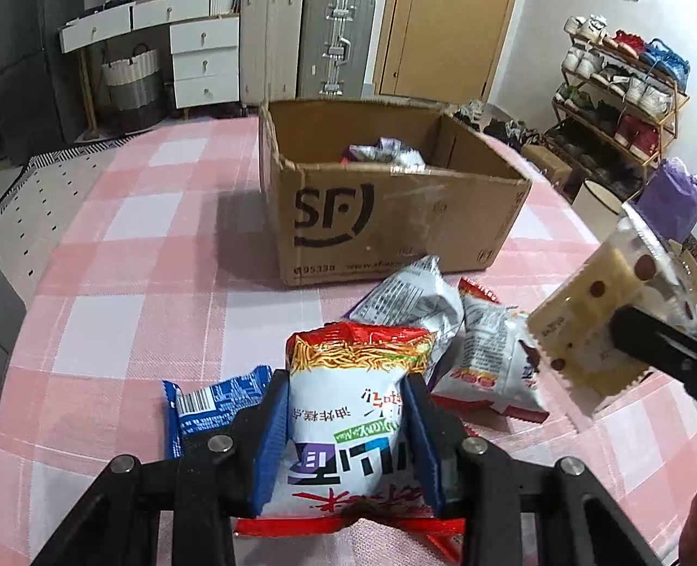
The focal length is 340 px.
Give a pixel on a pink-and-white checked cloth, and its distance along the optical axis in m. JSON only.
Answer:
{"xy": [101, 291], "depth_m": 0.276}

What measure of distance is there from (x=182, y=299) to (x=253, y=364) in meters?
0.099

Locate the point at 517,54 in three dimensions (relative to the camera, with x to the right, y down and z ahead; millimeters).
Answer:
(1464, -2002, 2154)

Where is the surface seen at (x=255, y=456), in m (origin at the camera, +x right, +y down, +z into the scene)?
(-0.022, 0.040, 0.069)

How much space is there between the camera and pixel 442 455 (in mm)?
71

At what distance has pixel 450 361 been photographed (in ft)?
0.789

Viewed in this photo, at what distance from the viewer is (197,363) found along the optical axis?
0.806ft

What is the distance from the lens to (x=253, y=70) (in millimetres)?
1717

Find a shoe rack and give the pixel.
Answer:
(625, 98)

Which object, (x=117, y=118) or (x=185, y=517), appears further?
(x=117, y=118)

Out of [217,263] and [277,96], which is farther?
[277,96]

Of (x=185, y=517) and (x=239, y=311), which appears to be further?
(x=239, y=311)

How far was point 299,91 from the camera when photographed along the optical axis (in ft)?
6.107

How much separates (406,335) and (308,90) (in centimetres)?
211.1

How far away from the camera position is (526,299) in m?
0.341

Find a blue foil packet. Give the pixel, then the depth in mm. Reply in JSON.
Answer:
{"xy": [216, 405], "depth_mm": 196}

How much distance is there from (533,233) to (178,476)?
499 mm

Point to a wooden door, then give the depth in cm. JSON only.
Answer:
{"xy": [445, 22], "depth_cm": 201.3}

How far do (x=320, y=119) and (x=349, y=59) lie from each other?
174.1cm

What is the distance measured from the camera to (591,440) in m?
0.230

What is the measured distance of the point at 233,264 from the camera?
0.323 m
